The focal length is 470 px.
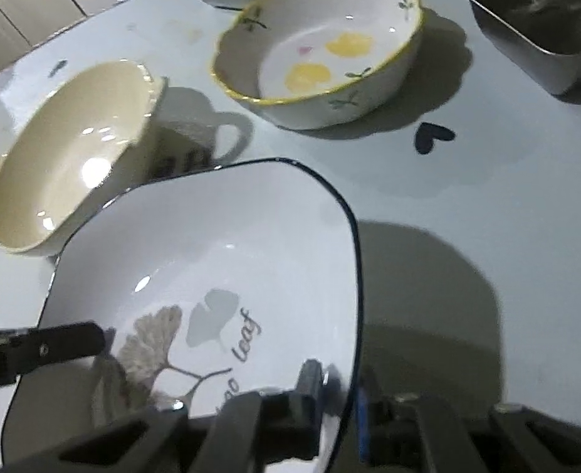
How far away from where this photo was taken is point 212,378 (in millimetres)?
187

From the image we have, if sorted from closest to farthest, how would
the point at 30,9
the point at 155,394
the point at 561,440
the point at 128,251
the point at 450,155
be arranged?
the point at 561,440
the point at 155,394
the point at 128,251
the point at 450,155
the point at 30,9

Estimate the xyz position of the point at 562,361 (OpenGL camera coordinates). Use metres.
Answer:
(0.123, -0.056, -0.181)

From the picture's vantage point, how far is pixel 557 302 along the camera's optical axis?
19.5cm

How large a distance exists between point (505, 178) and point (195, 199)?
16.3 centimetres

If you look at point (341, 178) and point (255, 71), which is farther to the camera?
point (255, 71)

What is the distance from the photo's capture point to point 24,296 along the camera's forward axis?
0.34 meters

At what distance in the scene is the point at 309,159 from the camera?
29.2cm

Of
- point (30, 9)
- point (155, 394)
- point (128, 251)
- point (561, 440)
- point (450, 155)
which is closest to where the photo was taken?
point (561, 440)

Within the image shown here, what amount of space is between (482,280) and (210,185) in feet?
0.45

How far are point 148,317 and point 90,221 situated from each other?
2.19 inches

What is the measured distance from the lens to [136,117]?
36.1 cm

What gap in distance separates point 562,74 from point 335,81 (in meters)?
0.15

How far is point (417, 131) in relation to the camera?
10.74 inches

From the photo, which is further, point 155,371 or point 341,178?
point 341,178

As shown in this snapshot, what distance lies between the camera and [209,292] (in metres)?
0.20

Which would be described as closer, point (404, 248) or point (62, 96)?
point (404, 248)

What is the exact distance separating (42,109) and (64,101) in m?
0.02

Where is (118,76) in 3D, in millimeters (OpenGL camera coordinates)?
(-144, 133, -354)

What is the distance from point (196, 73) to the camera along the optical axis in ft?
1.28

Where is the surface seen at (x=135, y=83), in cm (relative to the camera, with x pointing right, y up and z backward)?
(-12.4, 12.1, -34.2)

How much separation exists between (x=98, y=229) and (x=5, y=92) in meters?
0.55

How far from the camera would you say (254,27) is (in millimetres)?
339
